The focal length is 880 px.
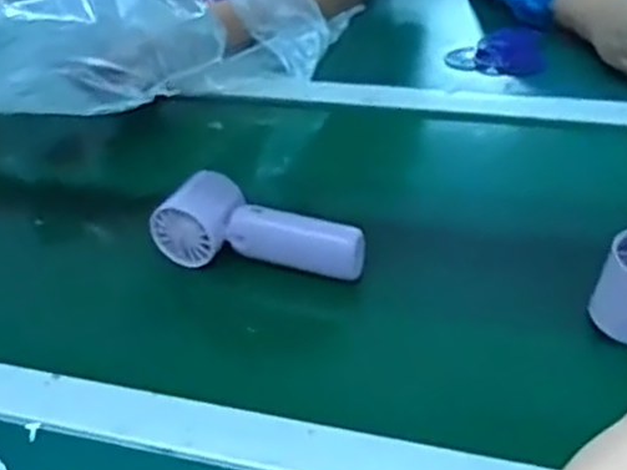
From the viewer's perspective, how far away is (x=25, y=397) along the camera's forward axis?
0.56 meters

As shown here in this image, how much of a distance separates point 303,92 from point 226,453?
0.47 meters

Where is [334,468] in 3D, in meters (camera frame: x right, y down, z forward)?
(0.012, 0.131, 0.489)

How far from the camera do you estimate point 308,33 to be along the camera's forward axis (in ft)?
2.93

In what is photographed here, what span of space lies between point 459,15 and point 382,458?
0.77 m

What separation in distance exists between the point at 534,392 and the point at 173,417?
0.857ft

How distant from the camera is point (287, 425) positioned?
1.680 ft

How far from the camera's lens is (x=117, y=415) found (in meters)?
0.53

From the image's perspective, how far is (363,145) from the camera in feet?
3.30

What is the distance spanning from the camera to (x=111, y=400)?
543mm

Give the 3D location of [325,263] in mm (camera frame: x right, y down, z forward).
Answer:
(9, 20, 619)

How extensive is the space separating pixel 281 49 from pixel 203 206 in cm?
27.9

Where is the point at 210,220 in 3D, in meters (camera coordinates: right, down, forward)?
(-0.076, -0.011, 0.648)

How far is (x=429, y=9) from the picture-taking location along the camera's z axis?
118.2 centimetres

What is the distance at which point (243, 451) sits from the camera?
0.49m

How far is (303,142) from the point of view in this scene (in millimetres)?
983
